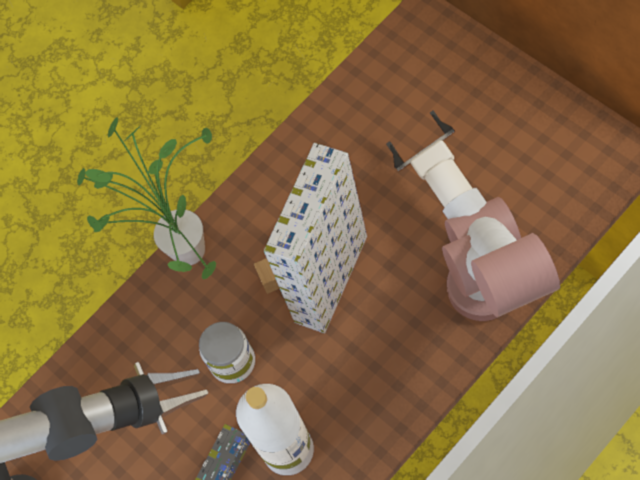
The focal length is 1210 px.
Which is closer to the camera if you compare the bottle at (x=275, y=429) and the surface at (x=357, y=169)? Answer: The closer one is the bottle at (x=275, y=429).
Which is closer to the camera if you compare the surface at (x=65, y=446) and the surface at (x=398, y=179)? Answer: The closer one is the surface at (x=65, y=446).
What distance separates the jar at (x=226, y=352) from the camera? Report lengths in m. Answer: Roughly 2.0 meters from the viewpoint.
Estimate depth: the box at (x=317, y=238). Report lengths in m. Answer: 1.9 meters, roughly.
